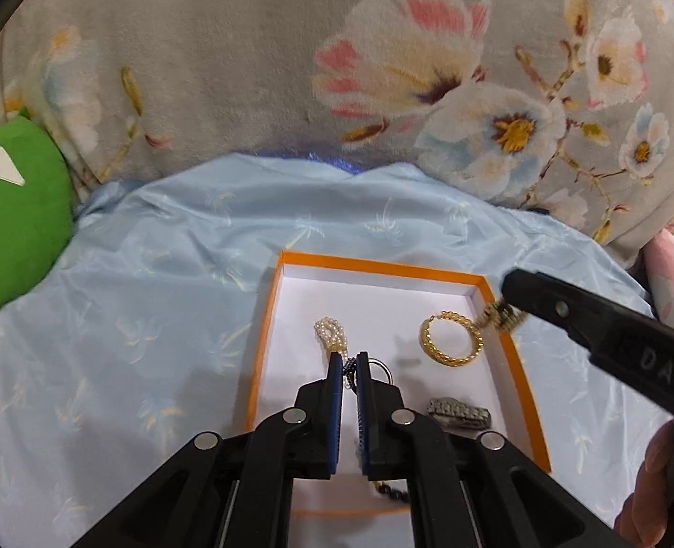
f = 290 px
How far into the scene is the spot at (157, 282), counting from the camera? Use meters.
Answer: The range from the camera to the spot at (157, 282) is 0.24 meters.
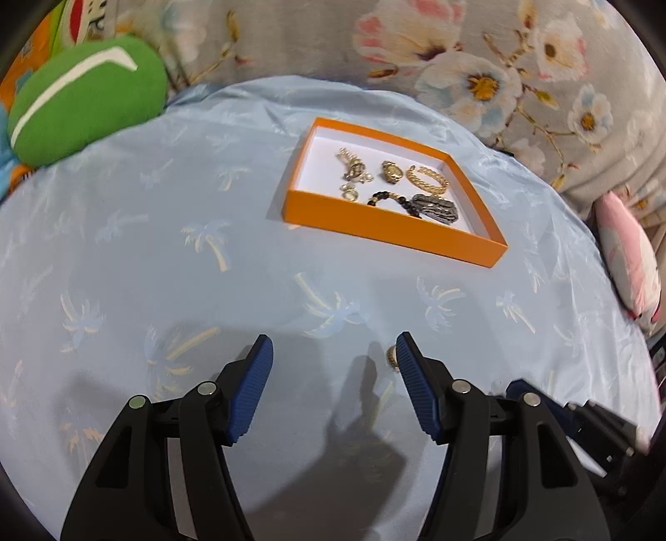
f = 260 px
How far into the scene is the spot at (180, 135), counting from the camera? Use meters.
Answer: The range from the camera to the spot at (180, 135) is 0.26 meters.
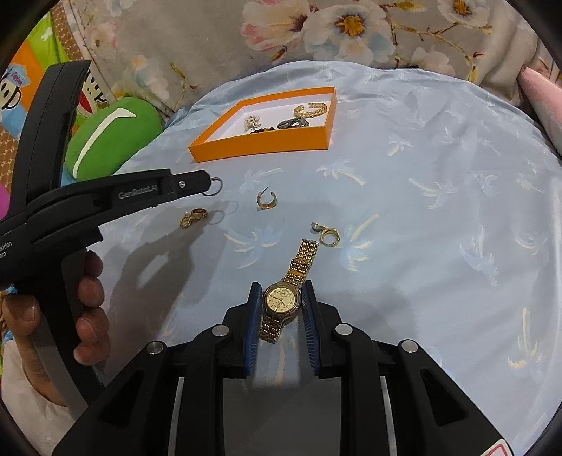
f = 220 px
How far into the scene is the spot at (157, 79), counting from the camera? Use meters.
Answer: The range from the camera to the spot at (157, 79) is 0.45 meters.
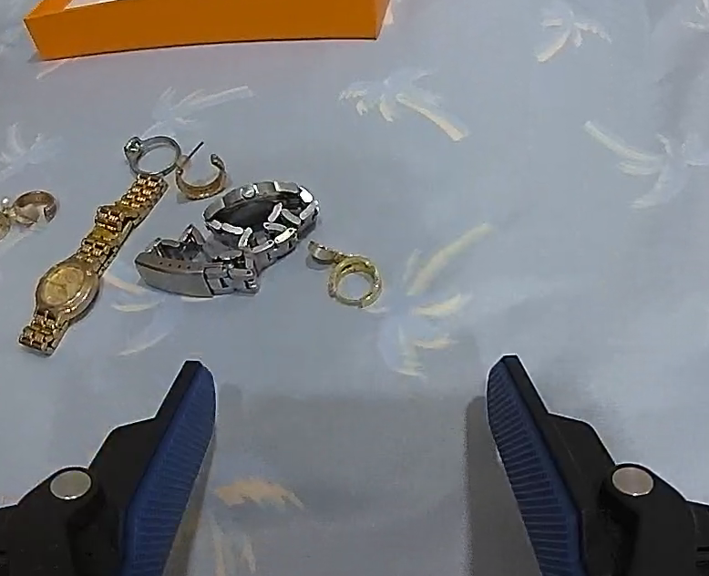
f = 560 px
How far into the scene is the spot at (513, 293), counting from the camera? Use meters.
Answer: The range from the camera to the spot at (513, 293) is 0.15 meters.
